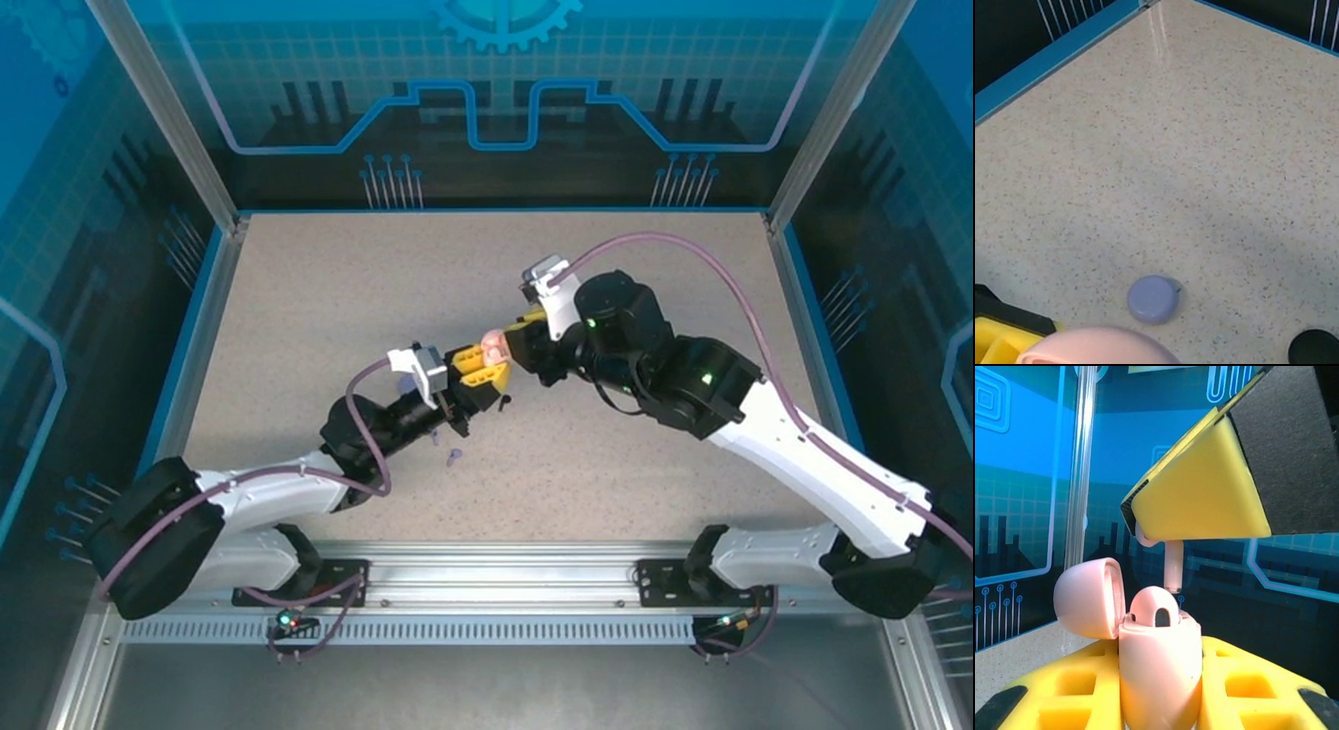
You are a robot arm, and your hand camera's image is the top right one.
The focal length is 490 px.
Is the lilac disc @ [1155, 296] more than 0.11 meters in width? no
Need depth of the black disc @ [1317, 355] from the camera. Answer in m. 0.42
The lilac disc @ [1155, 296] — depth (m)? 0.47
